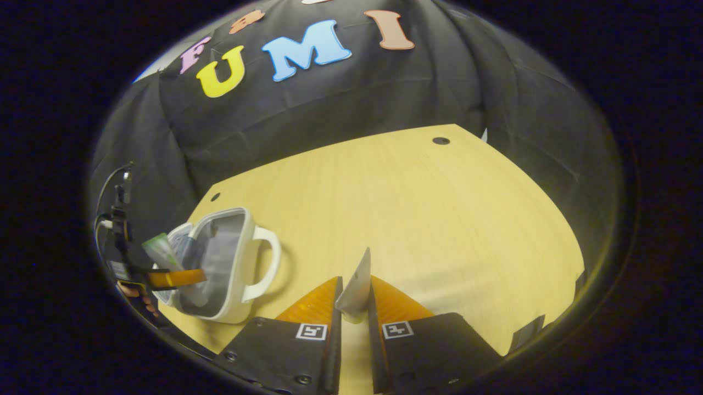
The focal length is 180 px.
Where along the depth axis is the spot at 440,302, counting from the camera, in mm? 169
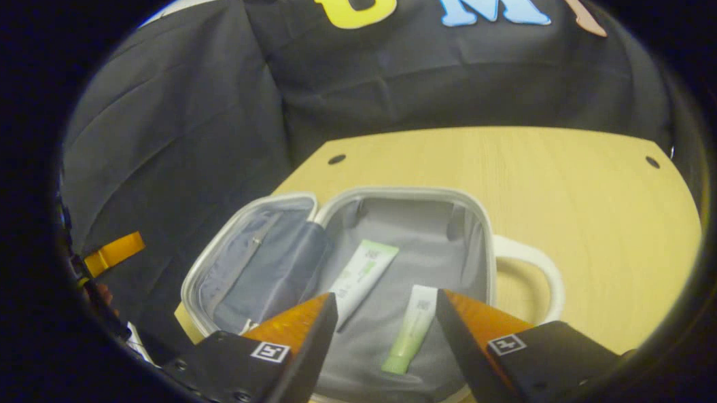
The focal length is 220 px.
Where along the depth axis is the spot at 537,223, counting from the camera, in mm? 214
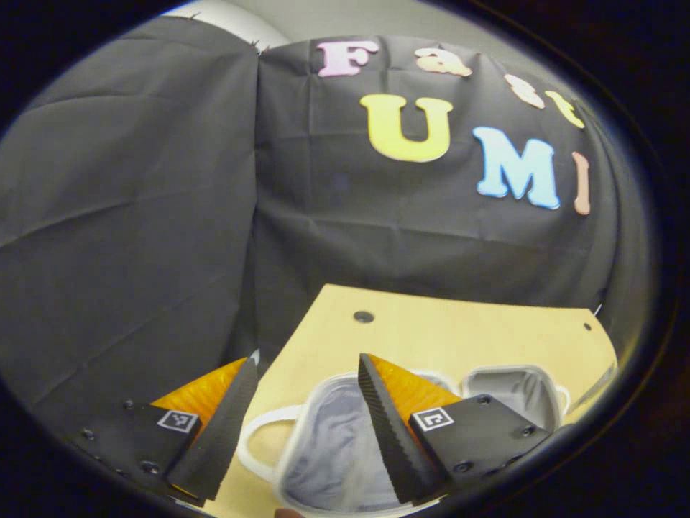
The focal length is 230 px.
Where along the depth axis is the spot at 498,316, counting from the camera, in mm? 669
